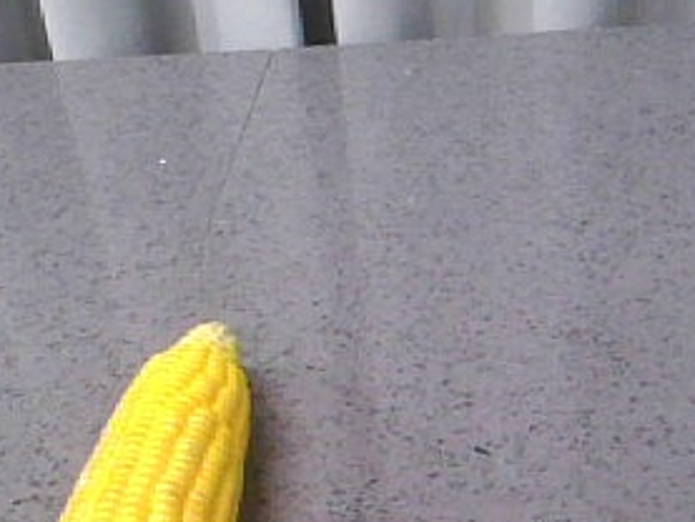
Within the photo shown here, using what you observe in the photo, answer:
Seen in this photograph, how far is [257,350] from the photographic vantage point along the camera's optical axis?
1.558 ft

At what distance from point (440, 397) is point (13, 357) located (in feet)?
0.566

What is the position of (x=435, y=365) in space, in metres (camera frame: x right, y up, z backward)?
(0.032, -0.039, -0.456)

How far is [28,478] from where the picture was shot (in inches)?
16.66

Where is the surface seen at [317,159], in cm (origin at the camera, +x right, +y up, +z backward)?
(-1.5, 5.0, -60.7)

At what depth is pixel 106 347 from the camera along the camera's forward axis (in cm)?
48.6

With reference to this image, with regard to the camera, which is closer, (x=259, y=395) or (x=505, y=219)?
(x=259, y=395)

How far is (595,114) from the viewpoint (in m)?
0.618

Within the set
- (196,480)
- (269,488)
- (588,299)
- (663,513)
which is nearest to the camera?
(196,480)

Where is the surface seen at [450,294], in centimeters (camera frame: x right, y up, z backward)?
(4.1, -1.4, -49.5)

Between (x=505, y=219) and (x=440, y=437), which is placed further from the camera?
(x=505, y=219)

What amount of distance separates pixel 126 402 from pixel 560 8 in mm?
429

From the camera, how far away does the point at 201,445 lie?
0.366 m

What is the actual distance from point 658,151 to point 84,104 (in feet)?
1.032

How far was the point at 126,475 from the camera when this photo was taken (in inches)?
13.73

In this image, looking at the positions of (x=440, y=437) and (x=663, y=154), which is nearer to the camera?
(x=440, y=437)

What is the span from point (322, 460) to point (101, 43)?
16.68 inches

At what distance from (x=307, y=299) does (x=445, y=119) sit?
0.168m

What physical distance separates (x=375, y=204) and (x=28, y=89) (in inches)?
10.25

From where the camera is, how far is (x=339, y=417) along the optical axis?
17.16 inches

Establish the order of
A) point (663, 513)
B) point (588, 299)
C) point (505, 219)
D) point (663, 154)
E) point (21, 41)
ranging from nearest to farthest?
point (663, 513) < point (588, 299) < point (505, 219) < point (663, 154) < point (21, 41)

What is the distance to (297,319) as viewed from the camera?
1.610 feet

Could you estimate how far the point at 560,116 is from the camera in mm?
619
